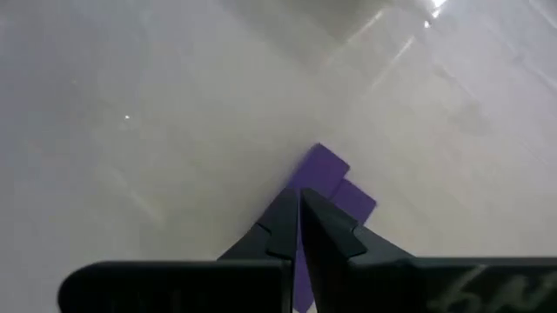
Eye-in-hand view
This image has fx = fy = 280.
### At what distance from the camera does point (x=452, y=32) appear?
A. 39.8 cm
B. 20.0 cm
B

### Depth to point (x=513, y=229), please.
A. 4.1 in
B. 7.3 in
B

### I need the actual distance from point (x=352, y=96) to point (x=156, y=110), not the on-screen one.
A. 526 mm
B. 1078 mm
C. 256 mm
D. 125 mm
D

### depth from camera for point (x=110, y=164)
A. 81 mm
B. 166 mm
B

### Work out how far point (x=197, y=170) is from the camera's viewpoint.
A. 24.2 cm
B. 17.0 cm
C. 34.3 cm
B

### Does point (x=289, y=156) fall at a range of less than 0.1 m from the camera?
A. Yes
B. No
B

